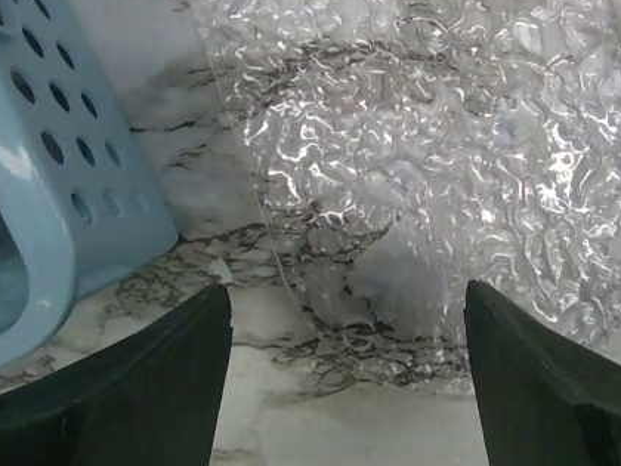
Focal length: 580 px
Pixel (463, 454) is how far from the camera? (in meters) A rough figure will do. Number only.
0.18
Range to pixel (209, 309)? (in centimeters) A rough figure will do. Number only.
13
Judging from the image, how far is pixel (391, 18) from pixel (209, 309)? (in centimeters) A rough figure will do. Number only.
10
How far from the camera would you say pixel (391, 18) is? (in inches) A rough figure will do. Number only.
7
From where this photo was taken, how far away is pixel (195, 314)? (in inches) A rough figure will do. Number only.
5
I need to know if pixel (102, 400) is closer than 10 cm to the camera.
yes
